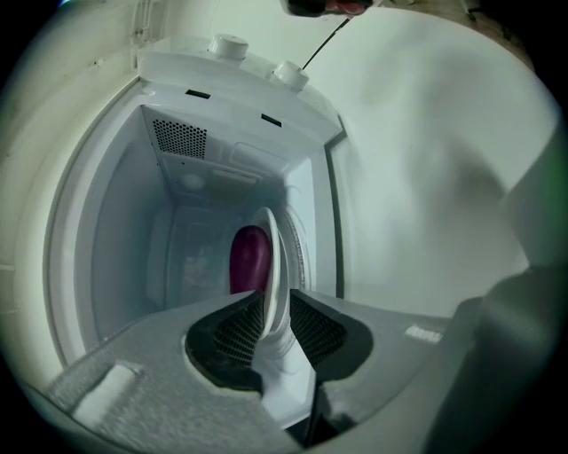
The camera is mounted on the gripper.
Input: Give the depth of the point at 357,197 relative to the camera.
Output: The estimated depth of the point at 357,197 from the camera is 14.5 cm.
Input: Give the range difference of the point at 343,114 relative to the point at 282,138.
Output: How much farther the point at 343,114 is than the point at 282,138 from the camera: 3.4 cm.
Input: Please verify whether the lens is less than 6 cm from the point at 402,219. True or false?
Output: false
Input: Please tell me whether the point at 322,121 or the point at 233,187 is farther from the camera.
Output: From the camera's viewpoint, the farther of the point at 322,121 and the point at 233,187 is the point at 233,187.
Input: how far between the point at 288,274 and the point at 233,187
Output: Straight-line distance, the point at 288,274 to the point at 233,187: 15.2 cm.
